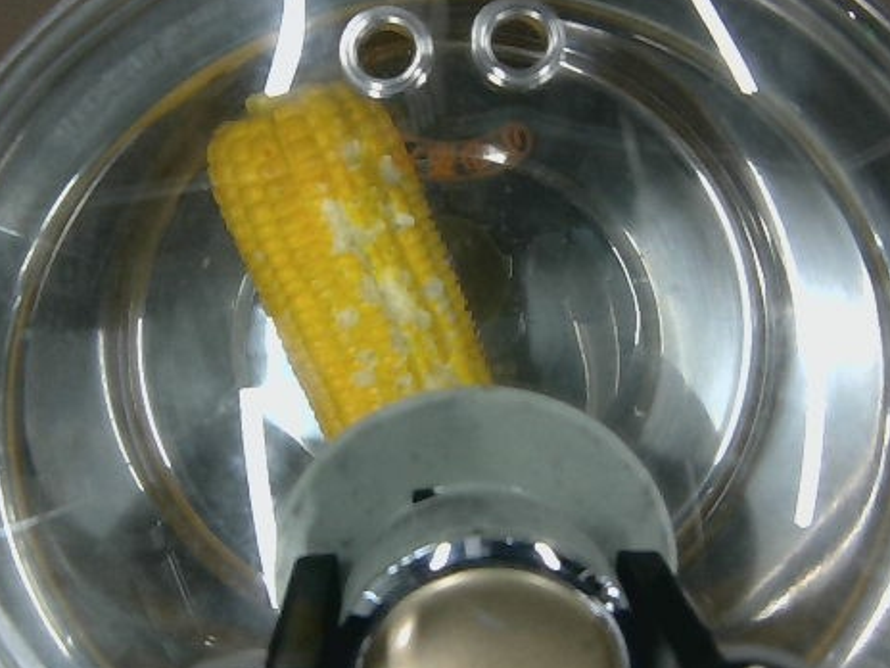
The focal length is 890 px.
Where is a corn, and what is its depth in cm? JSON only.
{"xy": [351, 262], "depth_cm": 22.1}
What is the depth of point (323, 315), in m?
0.223
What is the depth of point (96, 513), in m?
0.232
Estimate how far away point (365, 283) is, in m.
0.222
